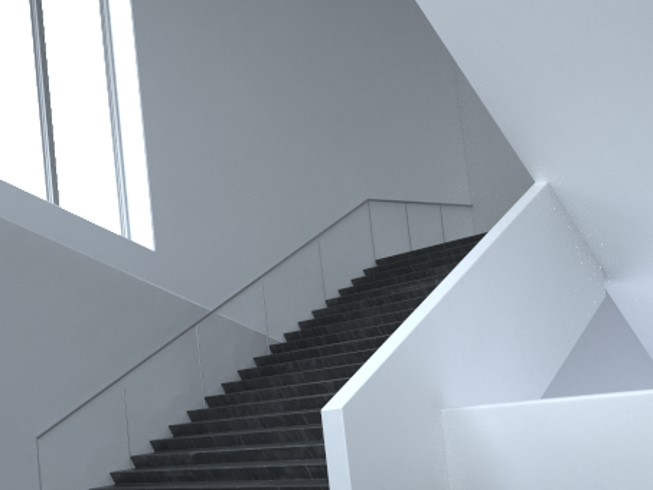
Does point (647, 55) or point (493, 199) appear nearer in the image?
point (647, 55)

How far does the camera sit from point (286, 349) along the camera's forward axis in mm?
20128

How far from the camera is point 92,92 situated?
1936 centimetres

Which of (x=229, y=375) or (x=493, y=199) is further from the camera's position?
(x=493, y=199)

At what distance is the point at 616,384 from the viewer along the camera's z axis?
22503 mm

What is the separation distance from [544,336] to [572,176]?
2.05m

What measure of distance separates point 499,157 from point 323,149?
428cm

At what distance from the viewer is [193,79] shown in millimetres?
20137

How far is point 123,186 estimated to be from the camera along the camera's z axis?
19.4m

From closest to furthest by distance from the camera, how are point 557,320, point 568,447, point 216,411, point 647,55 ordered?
point 568,447 → point 647,55 → point 557,320 → point 216,411

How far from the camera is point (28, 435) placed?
55.3 ft

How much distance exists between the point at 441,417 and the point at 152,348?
6.84 m

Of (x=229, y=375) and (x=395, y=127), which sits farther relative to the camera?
(x=395, y=127)

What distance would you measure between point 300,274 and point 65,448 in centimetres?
551

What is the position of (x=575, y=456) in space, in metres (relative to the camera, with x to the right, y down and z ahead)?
(2.22, 1.88, 11.29)

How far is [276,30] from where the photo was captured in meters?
21.8

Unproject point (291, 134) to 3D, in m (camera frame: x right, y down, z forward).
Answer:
(-0.58, -1.87, 21.72)

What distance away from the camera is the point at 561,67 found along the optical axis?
1373cm

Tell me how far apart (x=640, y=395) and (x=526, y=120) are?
213 inches

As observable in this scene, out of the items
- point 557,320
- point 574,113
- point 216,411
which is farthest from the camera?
point 216,411

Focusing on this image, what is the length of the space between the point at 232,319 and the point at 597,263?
19.0 feet

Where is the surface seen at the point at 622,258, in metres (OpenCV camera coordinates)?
(3.99, 0.19, 17.04)

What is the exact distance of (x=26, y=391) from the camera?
16.9m
